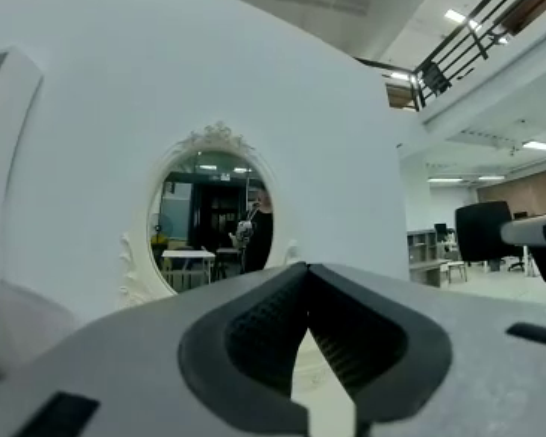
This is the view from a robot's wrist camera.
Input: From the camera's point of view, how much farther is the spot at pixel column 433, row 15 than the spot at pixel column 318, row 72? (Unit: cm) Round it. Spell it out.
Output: one hundred ninety-two centimetres
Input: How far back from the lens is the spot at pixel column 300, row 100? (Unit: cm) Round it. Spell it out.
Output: eighty-nine centimetres
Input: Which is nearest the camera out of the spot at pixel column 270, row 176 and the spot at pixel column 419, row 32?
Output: the spot at pixel column 270, row 176
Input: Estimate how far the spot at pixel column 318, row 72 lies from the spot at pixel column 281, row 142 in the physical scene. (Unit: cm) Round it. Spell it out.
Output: forty-four centimetres
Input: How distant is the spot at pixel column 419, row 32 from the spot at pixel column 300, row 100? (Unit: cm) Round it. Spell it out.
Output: five hundred forty-five centimetres
